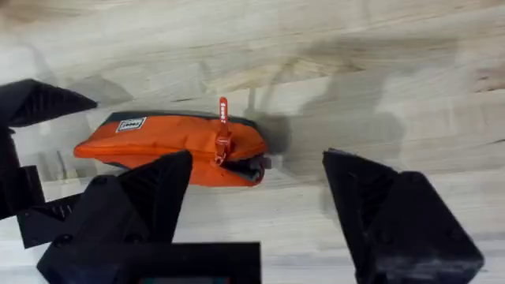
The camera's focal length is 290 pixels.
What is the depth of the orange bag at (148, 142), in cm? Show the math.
True size ≈ 20.5 cm
Edge pixels: (83, 142), (264, 142)
Size in the image = 264 - 83 = 181 px
Distance = focal length · true size / size in the image = 290 · 20.5 / 181 = 32.8 cm
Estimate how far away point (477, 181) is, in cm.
34.1
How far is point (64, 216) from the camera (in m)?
0.310
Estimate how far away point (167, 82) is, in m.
0.392
